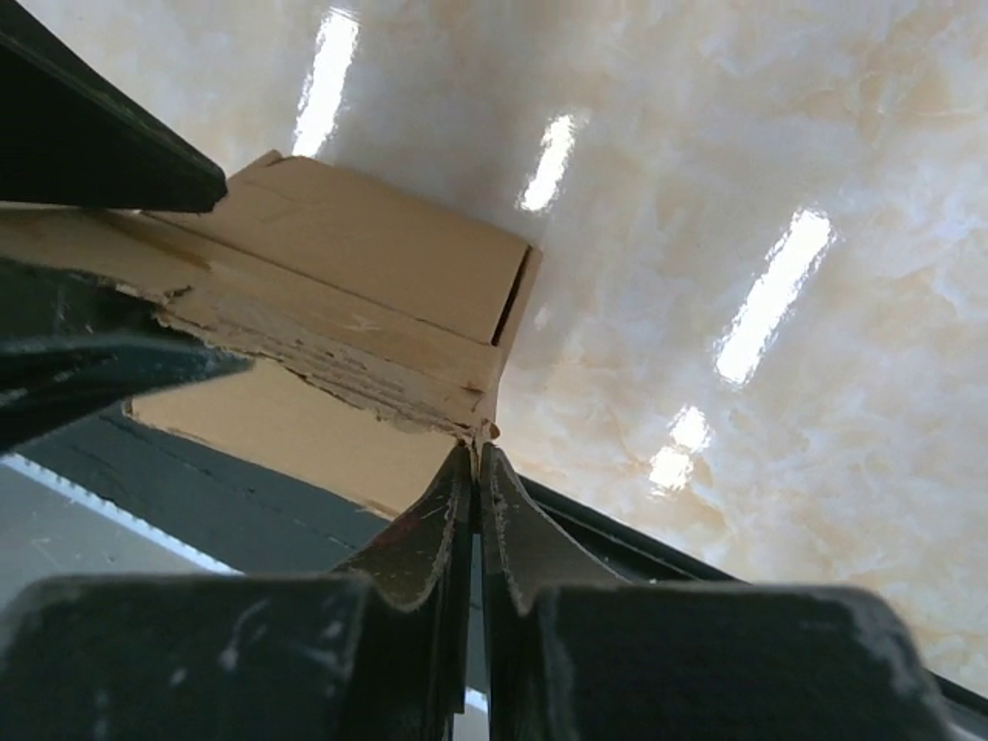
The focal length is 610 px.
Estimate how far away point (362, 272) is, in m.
0.17
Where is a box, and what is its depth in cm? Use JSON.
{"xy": [375, 301], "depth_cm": 15.8}
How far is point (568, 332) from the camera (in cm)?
26.8
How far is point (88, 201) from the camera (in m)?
0.14
